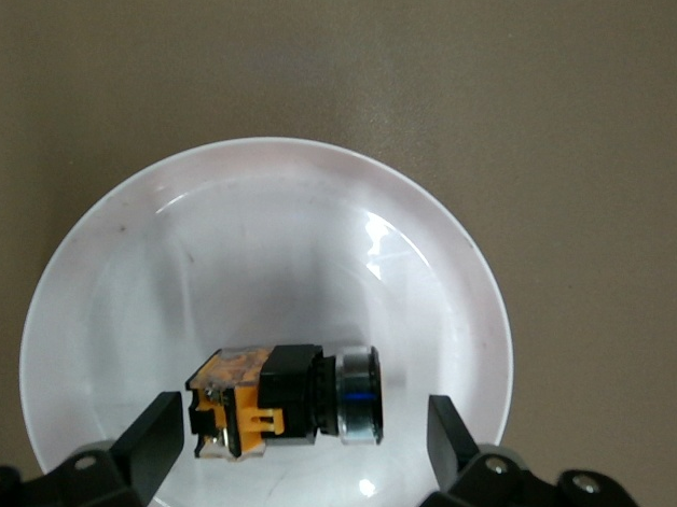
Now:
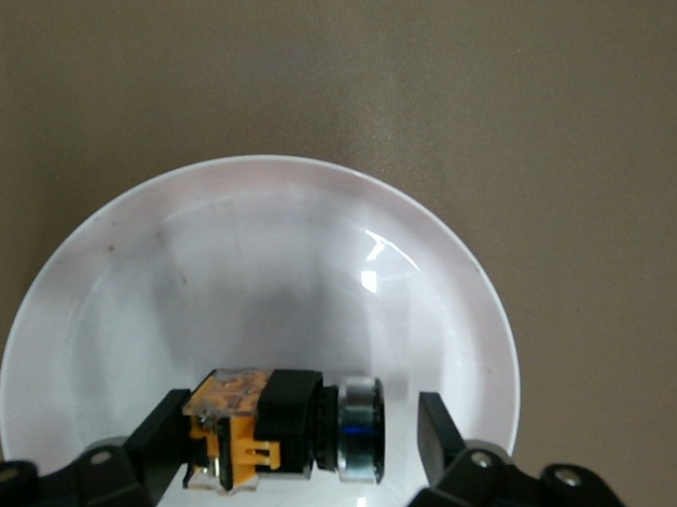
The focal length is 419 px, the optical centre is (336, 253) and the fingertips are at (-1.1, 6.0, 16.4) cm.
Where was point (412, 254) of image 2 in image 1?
[409, 233]
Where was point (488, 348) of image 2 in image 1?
[483, 323]
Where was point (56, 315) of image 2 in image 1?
[71, 295]
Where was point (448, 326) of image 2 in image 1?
[445, 302]
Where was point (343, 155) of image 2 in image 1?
[341, 139]
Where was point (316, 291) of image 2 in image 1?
[316, 269]
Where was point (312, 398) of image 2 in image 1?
[311, 368]
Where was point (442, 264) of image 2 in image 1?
[438, 242]
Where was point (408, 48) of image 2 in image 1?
[403, 36]
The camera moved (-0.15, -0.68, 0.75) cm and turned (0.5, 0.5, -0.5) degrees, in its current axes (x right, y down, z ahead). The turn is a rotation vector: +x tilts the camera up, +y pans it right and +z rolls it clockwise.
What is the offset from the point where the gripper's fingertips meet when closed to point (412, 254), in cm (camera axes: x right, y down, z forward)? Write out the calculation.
Same point in image 1: (409, 233)
Lens distortion: small
With the camera's turn undone = (409, 233) rotated by (-0.5, -0.5, 0.5) degrees = (405, 237)
Parallax in y = 237 − 254 = -17 px
Pixels from centre = 237 − 253 = -16 px
Depth = (focal length × move down − pixels from centre × move ahead) ÷ parallax = (419 × (-0.68) − (-16) × 0.75) ÷ (-17) = (-284.92 − (-12)) ÷ (-17) = -272.92 ÷ (-17) = 16.1 cm
Right of the camera = (x − centre x) × depth ÷ focal length = (412 − 336) × 16.1 ÷ 419 = 2.9 cm
Down from the camera = (y − centre y) × depth ÷ focal length = (254 − 253) × 16.1 ÷ 419 = 0.0 cm
From the fingertips = (right, down, depth) − fingertips = (2.9, 0.0, 16.1) − (-1.1, 6.0, 16.4) = (4.0, -6.0, -0.3) cm
If I closed now, would that point be between the fingertips? no
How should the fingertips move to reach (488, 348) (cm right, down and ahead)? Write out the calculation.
Same point in image 1: (483, 323)
Lens distortion: small
With the camera's turn undone = (483, 323) rotated by (-0.5, -0.5, 0.5) degrees = (478, 328)
Parallax in y = 328 − 348 = -20 px
Pixels from centre = 328 − 253 = 75 px
Depth = (focal length × move down − pixels from centre × move ahead) ÷ parallax = (419 × (-0.68) − 75 × 0.75) ÷ (-20) = (-284.92 − 56.25) ÷ (-20) = -341.17 ÷ (-20) = 17.1 cm
Right of the camera = (x − centre x) × depth ÷ focal length = (488 − 336) × 17.1 ÷ 419 = 6.2 cm
Down from the camera = (y − centre y) × depth ÷ focal length = (348 − 253) × 17.1 ÷ 419 = 3.9 cm
From the fingertips = (right, down, depth) − fingertips = (6.2, 3.9, 17.1) − (-1.1, 6.0, 16.4) = (7.3, -2.1, 0.7) cm
If I closed now, would that point be between the fingertips? no
